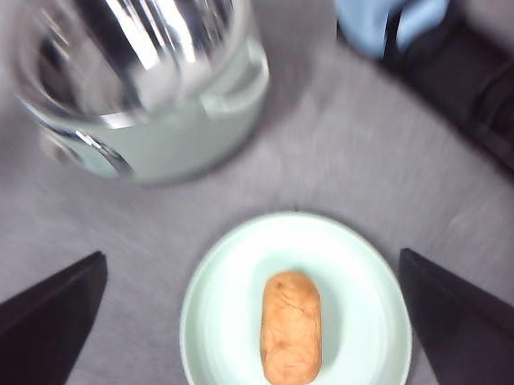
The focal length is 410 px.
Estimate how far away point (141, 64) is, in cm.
50.1
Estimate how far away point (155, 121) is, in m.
0.352
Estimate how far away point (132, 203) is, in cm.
46.6
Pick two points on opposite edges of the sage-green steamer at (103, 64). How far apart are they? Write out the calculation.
Physical size ≈ 24.4 cm
Edges: (10, 64), (267, 64)
Apparent size = 267 − 10 = 257 px
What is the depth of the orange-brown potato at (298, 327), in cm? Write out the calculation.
Physical size ≈ 4.9 cm
Edges: (261, 327), (321, 327)
Apparent size = 321 − 261 = 60 px
Depth = focal length × physical size ÷ apparent size = 410 × 4.9 ÷ 60 = 33.5 cm
